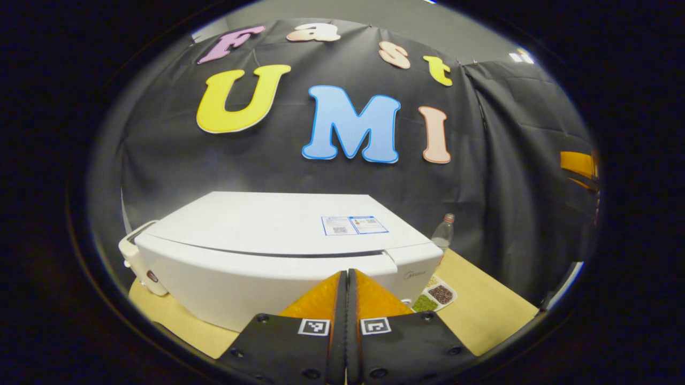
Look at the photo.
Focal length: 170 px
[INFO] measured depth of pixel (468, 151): 26.6 inches
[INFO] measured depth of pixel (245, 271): 5.2 inches
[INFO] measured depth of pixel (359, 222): 10.6 inches
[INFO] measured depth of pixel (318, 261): 6.3 inches
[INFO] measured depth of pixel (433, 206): 26.8 inches
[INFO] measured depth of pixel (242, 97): 16.4 inches
